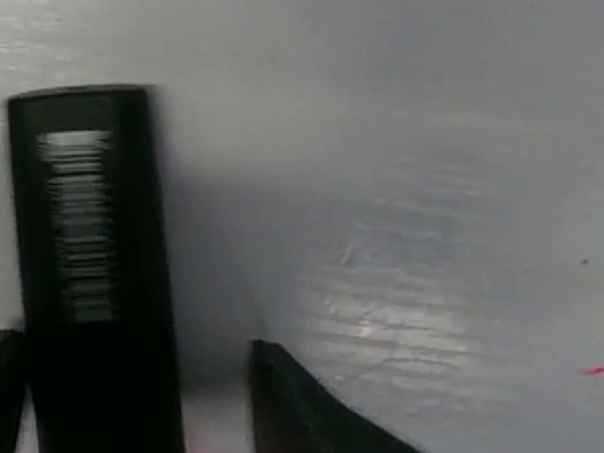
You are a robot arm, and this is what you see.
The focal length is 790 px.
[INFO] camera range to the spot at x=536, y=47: 141 mm
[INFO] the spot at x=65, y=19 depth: 127 mm
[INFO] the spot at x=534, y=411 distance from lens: 164 mm
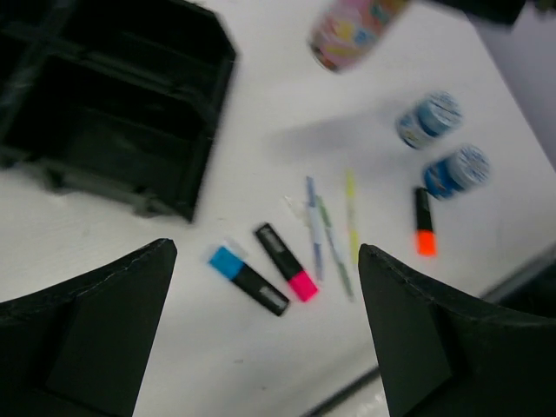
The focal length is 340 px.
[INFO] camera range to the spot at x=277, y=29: 526 mm
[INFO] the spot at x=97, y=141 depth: 381 mm
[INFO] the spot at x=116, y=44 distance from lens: 421 mm
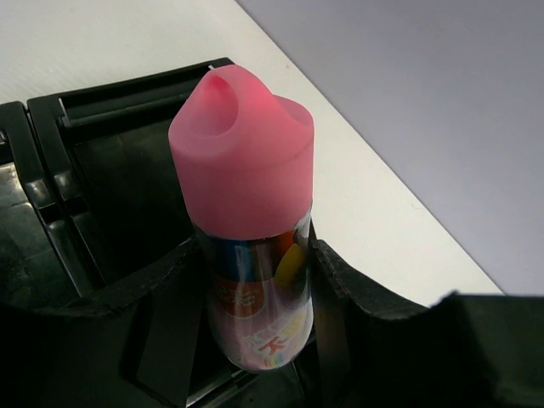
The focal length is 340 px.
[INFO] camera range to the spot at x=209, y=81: 107 mm
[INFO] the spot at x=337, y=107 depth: 301 mm
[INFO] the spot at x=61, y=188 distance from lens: 143 mm
